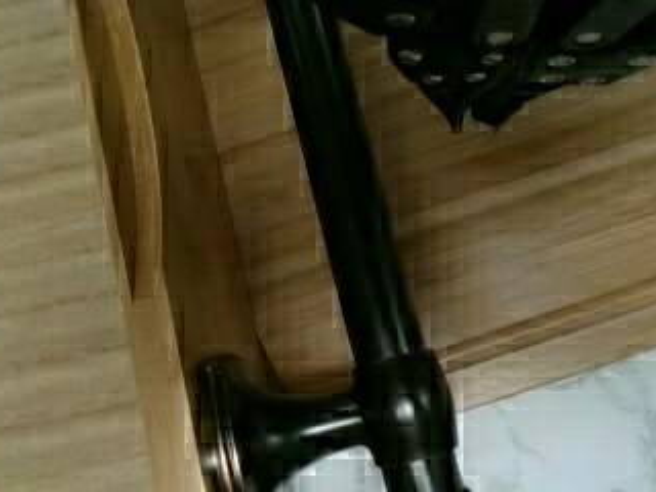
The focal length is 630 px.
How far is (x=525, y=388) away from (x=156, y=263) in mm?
149

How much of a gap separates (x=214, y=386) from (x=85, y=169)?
0.14 metres

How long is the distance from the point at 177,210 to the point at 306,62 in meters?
0.06

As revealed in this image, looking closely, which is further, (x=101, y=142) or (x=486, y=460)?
(x=486, y=460)

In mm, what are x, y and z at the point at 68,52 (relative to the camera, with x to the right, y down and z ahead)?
(-112, -84, 278)

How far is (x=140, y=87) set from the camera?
189 millimetres

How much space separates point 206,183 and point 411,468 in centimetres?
12.5

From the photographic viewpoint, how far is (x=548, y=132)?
25.3cm

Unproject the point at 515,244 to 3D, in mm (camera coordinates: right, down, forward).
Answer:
(74, 0, 248)

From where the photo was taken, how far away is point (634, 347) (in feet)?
0.77

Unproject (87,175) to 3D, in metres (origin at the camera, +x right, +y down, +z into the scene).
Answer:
(-0.101, -0.030, 0.269)

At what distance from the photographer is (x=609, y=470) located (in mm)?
243

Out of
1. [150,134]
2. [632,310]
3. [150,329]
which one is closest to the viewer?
[150,329]

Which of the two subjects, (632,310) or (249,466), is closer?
(249,466)

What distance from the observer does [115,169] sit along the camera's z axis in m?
0.17

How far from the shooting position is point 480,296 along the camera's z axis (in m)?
0.25

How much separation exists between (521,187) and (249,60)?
12.7 centimetres

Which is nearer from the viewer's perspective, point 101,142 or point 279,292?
point 101,142

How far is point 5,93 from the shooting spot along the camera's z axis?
0.28 m

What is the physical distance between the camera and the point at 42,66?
278 mm

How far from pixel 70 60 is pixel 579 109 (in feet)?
0.71

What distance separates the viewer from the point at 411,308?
0.19 m

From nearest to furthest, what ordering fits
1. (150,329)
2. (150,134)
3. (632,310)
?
1. (150,329)
2. (150,134)
3. (632,310)
